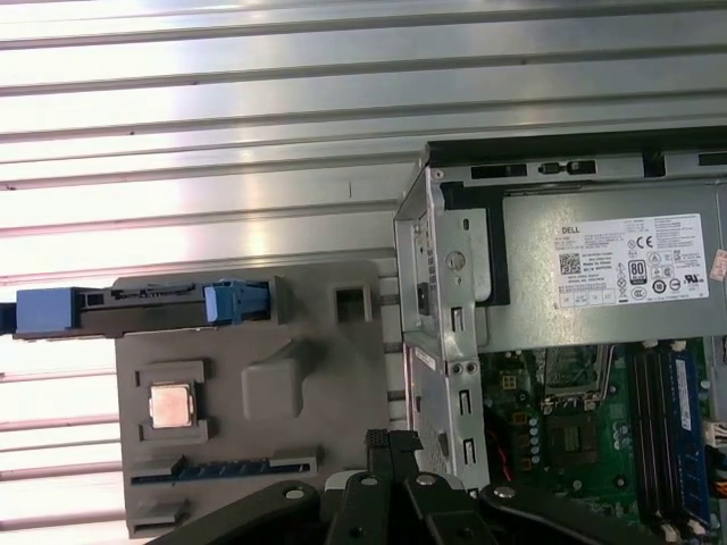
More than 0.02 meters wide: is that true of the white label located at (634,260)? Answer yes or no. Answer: Yes
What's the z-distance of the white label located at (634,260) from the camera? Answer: That's 22.3 centimeters.
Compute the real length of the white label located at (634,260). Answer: I'd guess 7.6 centimeters.
